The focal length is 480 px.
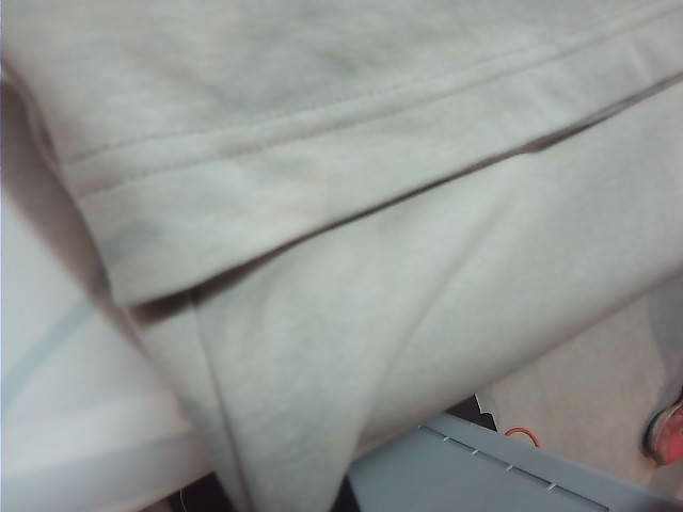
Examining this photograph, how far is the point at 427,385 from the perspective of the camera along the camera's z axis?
0.126 meters

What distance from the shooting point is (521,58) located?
0.461 ft

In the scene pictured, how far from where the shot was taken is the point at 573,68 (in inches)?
5.80

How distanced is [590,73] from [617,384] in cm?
115.0

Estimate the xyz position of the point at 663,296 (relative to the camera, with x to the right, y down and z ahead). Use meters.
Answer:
(0.734, 0.091, 1.143)

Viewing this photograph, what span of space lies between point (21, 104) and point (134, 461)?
0.079 m

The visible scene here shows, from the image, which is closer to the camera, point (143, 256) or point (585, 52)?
point (143, 256)

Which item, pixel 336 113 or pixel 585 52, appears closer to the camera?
pixel 336 113

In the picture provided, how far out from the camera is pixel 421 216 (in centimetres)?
13.0

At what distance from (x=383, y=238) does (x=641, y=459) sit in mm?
1344

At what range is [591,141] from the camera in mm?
153

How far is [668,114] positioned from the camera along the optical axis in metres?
0.163

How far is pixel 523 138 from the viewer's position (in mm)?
140

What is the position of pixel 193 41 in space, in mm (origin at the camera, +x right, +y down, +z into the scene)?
(-36, -49, 111)

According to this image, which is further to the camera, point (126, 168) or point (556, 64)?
point (556, 64)

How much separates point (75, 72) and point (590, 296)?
149mm

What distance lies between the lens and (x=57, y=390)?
0.332 feet

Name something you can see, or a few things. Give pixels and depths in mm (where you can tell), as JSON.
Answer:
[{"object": "T-shirt", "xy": [321, 172], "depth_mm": 119}, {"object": "red shoe", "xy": [667, 432], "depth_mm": 1134}, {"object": "grey-blue cabinet", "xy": [480, 474]}]
